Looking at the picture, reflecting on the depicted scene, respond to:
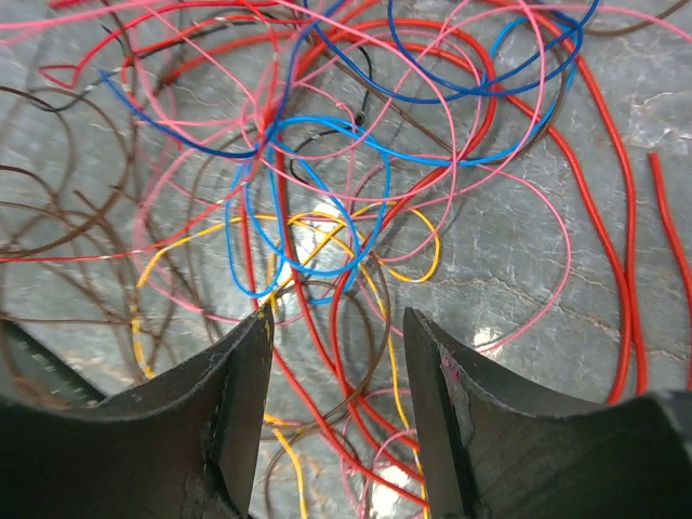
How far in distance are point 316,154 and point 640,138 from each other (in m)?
0.141

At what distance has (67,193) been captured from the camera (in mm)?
231

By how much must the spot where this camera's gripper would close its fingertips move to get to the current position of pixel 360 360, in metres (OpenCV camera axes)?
(0.010, 0.026, 0.047)

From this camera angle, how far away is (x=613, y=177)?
178 millimetres

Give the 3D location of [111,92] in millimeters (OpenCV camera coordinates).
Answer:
(-126, -91, 227)

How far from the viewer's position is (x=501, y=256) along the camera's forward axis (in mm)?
185

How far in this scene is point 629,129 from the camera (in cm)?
17.7

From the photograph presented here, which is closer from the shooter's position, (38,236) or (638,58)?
(638,58)

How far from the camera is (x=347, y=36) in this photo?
0.199m

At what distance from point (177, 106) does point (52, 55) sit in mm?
87

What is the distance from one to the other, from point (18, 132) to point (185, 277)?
0.135 meters

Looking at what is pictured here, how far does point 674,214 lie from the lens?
17.3 cm

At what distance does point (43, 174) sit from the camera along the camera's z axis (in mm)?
235

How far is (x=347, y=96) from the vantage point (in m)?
0.200

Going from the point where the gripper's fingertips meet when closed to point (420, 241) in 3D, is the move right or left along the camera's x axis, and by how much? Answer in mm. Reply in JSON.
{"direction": "right", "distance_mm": 37}

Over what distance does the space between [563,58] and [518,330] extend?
0.120 m

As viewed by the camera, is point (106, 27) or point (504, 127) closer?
point (504, 127)

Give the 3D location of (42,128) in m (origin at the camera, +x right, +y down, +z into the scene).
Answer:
(-0.170, -0.075, 0.236)

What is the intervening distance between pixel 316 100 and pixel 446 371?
155 mm

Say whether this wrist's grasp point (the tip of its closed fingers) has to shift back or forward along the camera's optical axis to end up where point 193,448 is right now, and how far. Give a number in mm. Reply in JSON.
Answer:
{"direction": "back", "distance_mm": 80}

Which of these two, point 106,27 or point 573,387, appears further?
point 106,27

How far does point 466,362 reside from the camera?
9.5 centimetres

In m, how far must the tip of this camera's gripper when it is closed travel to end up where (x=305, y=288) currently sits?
0.056

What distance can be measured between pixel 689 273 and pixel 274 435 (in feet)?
0.635

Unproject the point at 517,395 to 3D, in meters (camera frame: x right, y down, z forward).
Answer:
(0.031, 0.024, 0.075)
